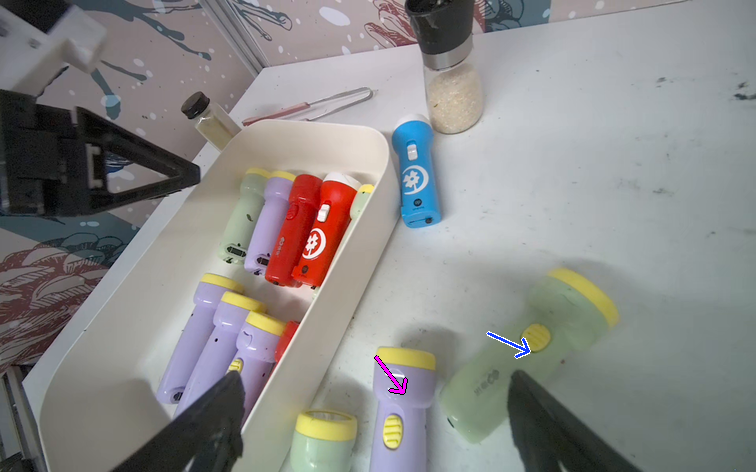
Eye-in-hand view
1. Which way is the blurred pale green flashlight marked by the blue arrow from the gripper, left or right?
Right
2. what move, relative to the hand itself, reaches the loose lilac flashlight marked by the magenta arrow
Right: 0.017 m, then down: 0.079 m, then forward: 0.051 m
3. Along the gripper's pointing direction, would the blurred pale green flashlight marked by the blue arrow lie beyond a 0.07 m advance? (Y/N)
N
